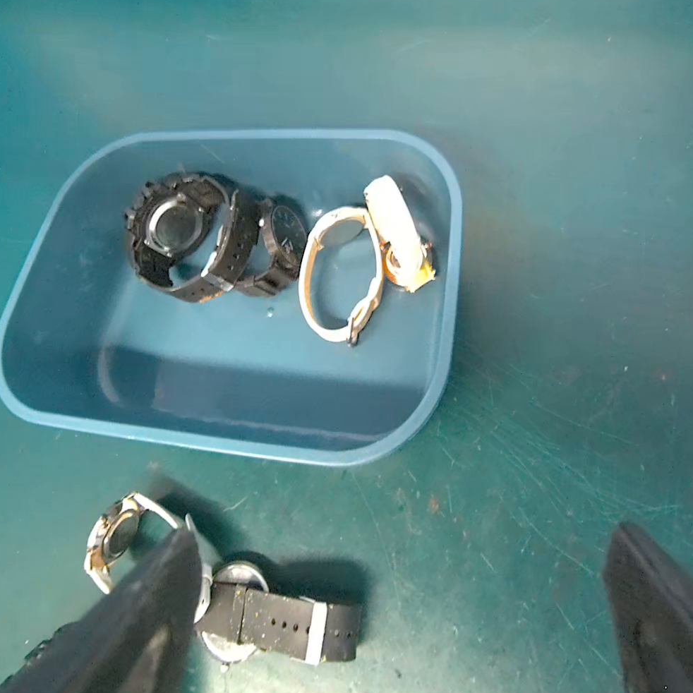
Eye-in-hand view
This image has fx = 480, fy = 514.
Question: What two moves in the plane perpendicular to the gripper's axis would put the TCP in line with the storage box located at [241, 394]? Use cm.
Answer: 9.1 cm to the left and 8.9 cm down.

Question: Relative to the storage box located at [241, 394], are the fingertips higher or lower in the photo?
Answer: Lower.

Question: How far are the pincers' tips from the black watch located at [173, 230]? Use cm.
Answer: About 26.7 cm.

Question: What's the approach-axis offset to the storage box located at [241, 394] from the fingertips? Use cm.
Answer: About 17.0 cm.

